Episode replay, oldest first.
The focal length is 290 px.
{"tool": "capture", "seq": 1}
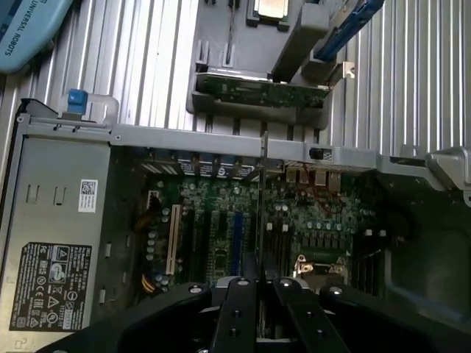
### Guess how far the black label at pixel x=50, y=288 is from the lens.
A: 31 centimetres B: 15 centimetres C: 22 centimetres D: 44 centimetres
C

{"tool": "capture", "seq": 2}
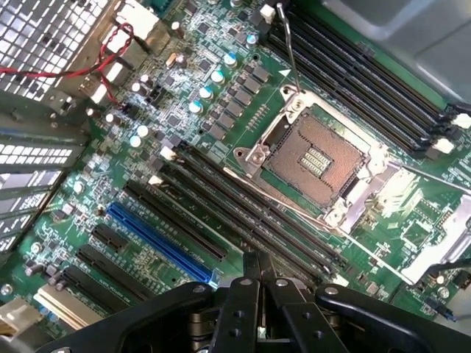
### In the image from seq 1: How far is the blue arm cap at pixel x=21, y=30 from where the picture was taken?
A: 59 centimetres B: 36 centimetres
B

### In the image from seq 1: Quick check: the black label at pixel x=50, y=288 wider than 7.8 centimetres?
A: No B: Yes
A

